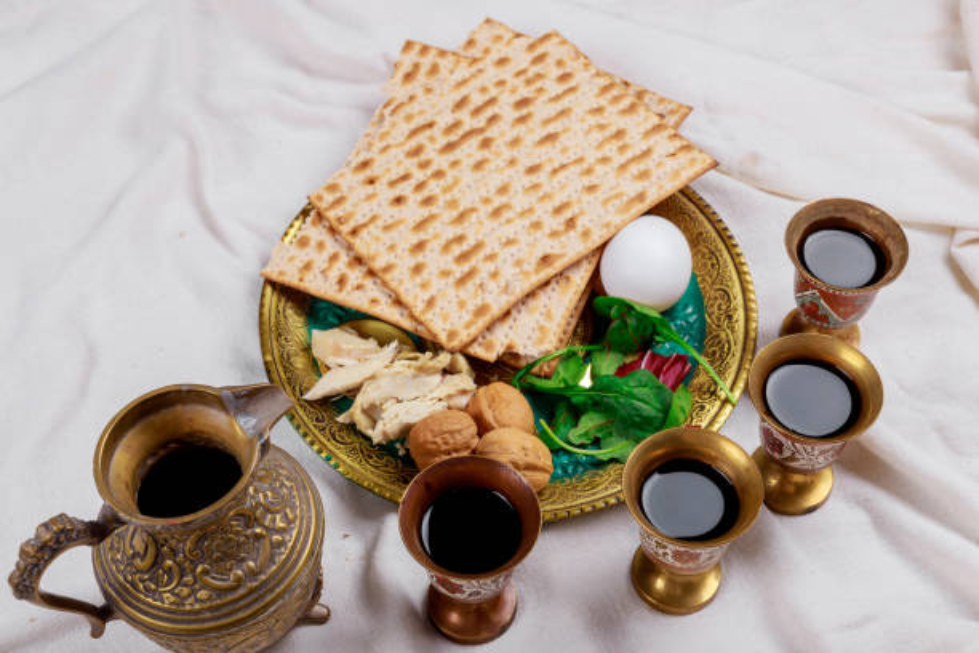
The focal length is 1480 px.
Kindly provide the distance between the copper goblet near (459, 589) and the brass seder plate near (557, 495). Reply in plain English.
A string stretched from the copper goblet near (459, 589) to the brass seder plate near (557, 495) would measure 8.6 cm.
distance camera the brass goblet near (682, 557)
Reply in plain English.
The brass goblet near (682, 557) lies at roughly 71.0 cm from the camera.
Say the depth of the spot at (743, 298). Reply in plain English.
The estimated depth of the spot at (743, 298) from the camera is 84.0 cm.
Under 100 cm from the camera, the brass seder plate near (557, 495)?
yes
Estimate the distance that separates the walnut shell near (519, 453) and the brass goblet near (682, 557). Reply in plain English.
The 3D distance between the walnut shell near (519, 453) and the brass goblet near (682, 557) comes to 10.0 cm.
